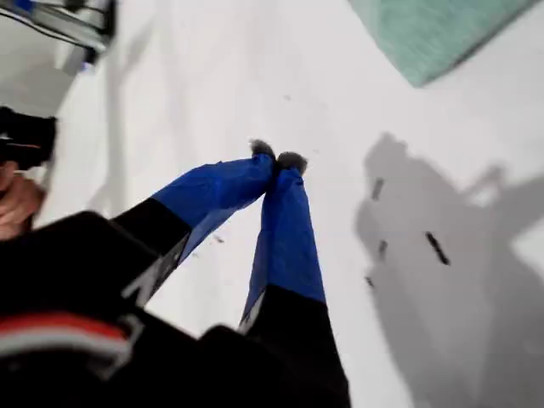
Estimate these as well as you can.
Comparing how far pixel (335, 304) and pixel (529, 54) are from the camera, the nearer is pixel (529, 54).
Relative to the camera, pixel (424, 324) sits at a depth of 19.9 centimetres.
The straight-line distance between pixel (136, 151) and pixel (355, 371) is 33.8 centimetres.
